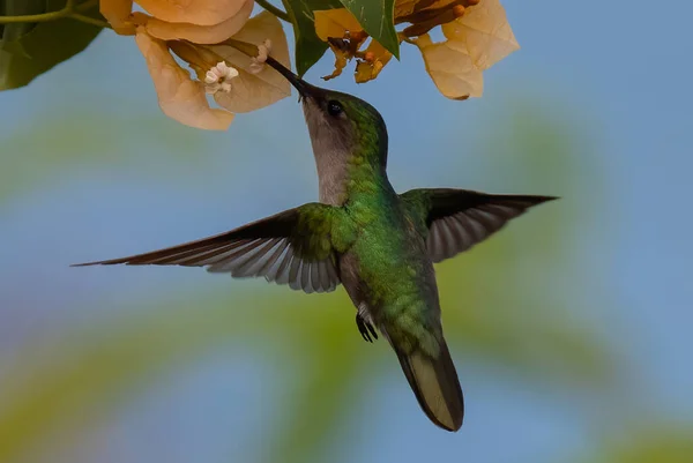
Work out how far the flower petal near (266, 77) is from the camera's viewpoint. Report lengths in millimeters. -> Roughly 307mm.
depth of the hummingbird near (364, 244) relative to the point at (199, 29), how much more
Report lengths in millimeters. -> Roughly 71mm.
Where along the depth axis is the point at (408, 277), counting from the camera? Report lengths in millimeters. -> Roughly 361mm.
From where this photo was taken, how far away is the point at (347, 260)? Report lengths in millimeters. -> Roughly 356mm.
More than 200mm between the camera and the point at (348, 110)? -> Yep.
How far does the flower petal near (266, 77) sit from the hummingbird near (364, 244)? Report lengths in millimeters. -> Roughly 61mm.
